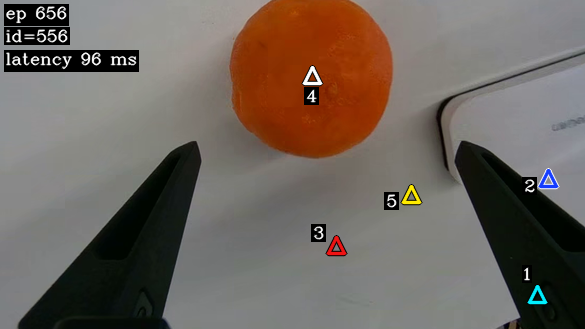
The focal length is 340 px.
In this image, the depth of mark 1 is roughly 3 inches.
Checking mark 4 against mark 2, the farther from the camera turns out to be mark 2.
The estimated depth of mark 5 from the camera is 9 inches.
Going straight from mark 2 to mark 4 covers 8 inches.
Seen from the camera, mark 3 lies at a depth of 9 inches.
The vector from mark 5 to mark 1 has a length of 6 inches.
